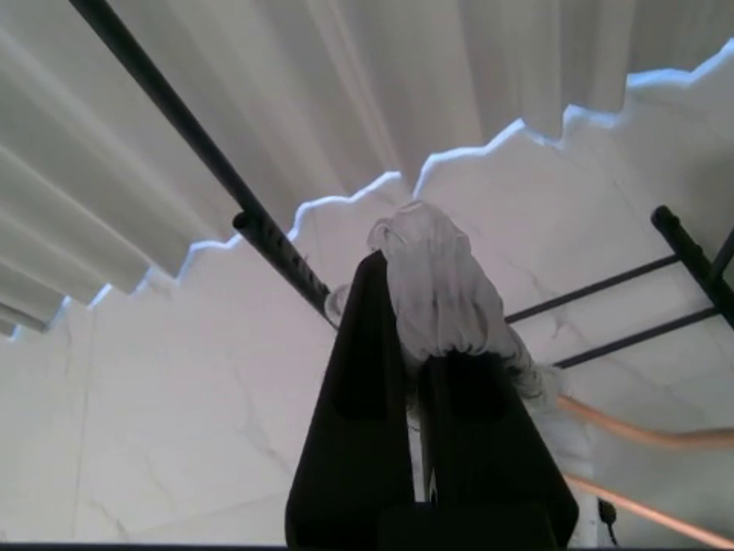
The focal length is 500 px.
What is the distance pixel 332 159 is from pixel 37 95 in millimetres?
718

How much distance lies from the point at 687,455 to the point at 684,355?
0.671 feet

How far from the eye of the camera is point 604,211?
1.261m

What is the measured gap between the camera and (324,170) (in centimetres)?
144.1

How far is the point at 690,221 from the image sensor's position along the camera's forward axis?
3.876 feet

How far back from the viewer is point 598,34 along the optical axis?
1.197 meters

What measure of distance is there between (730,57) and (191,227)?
63.38 inches

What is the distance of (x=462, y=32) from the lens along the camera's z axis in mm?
1146

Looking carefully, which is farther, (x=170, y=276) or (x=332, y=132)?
(x=170, y=276)

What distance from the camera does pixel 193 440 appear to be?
4.253 feet

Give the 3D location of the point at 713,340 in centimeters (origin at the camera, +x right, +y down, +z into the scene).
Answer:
(73.0, 13.7, 104.8)

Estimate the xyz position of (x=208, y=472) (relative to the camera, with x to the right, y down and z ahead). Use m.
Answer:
(-0.401, 0.499, 1.241)

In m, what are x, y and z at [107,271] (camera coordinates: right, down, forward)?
(-0.809, -0.012, 1.524)

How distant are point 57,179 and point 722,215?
5.295 ft

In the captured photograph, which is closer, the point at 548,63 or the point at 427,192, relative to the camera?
the point at 548,63

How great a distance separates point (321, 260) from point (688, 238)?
0.921 metres

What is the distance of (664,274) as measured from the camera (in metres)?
1.139

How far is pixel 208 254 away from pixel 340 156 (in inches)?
21.55

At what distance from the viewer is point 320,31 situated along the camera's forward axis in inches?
43.08

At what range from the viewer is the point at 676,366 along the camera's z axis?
3.429 feet

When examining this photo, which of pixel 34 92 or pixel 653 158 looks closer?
pixel 34 92

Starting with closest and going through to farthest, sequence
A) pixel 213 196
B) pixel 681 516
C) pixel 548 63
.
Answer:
pixel 681 516
pixel 548 63
pixel 213 196

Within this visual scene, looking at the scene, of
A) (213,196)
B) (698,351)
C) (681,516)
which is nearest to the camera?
(681,516)
